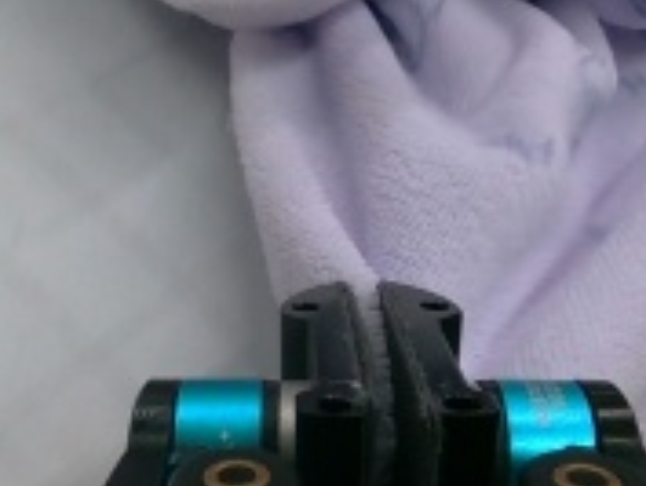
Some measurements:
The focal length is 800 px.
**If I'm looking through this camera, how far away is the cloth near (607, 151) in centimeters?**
17.4 cm

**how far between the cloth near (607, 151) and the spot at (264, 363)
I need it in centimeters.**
9.3 cm

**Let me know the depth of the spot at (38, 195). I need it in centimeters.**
14.1 cm

